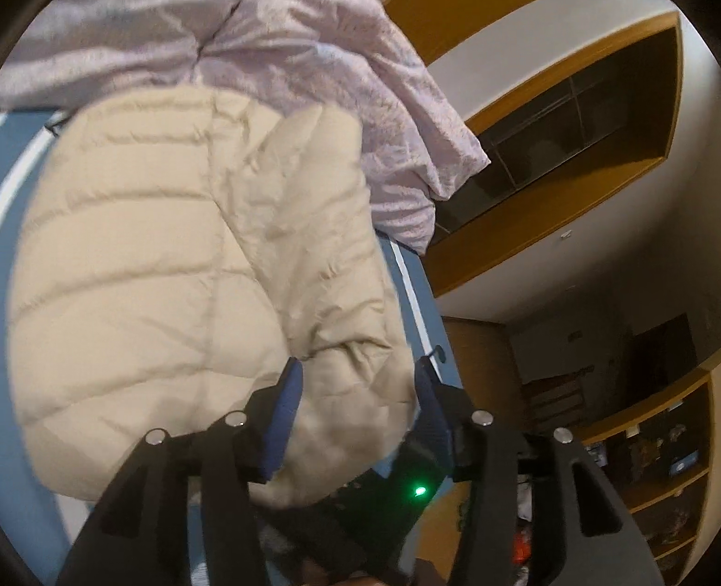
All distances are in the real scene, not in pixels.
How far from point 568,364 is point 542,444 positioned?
379.1 cm

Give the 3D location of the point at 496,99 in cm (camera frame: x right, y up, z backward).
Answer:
(33.1, 47.1, -52.0)

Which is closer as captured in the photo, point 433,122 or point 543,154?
point 433,122

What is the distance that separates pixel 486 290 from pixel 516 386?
1965mm

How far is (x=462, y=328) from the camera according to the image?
8.181ft

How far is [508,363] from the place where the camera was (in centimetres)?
304.9

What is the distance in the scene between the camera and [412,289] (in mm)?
546

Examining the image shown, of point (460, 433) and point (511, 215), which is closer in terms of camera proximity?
point (460, 433)

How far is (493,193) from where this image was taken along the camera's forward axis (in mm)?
1354

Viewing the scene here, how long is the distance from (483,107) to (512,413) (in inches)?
118.61

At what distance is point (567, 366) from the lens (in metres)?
2.783

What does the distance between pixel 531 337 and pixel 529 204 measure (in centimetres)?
262.0

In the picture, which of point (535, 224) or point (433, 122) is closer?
point (433, 122)

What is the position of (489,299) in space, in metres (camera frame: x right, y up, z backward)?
(0.974, -0.048, -2.013)

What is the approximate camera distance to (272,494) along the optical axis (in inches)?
4.85

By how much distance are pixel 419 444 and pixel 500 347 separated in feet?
11.200

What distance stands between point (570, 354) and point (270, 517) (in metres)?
3.833

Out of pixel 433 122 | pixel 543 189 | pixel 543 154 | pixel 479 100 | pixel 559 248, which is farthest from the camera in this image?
pixel 559 248

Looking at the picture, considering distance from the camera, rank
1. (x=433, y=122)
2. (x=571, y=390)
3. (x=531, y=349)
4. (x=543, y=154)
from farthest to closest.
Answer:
(x=531, y=349)
(x=571, y=390)
(x=543, y=154)
(x=433, y=122)

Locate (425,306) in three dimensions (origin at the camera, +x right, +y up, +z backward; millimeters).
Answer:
(127, -27, -552)

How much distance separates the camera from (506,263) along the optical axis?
56.95 inches

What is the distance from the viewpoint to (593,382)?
2348mm

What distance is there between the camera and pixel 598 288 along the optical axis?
2.540 metres
